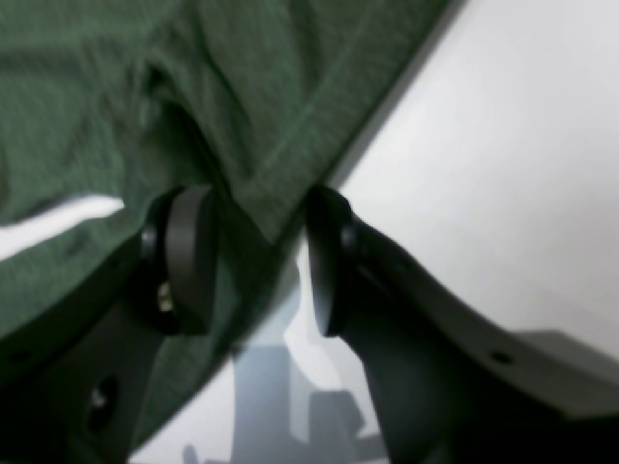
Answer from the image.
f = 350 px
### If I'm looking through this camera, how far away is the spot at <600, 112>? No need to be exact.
About 89 mm.

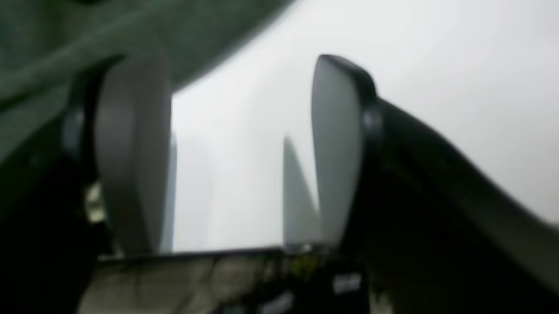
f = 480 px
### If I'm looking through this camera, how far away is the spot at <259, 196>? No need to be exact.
About 154 mm.

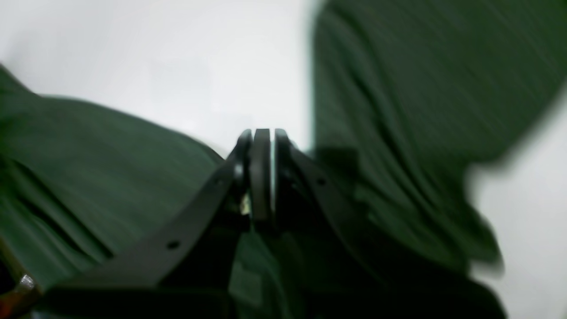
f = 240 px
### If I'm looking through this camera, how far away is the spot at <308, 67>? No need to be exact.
About 148 mm.

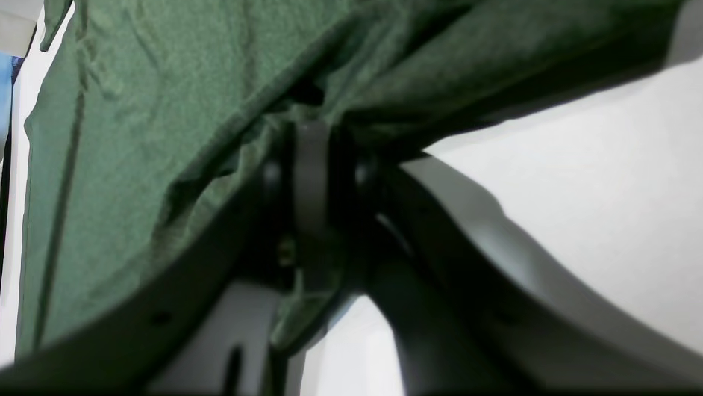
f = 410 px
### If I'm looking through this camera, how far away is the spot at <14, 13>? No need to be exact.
About 616 mm.

